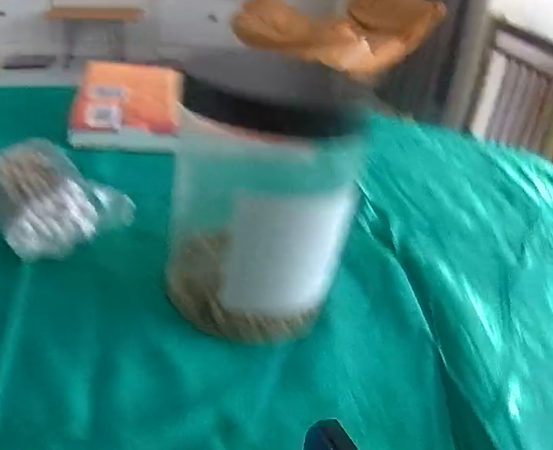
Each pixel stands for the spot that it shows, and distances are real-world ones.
the spot at (230, 291) → the spot at (357, 34) length = 1.79 meters
the spot at (247, 328) → the spot at (249, 18) length = 1.96 meters
the spot at (37, 52) → the spot at (346, 41) length = 1.69 meters
deeper object, the spot at (346, 41) vs the spot at (230, 291) = The spot at (346, 41)
the spot at (247, 328) depth (from camera) = 0.22 meters
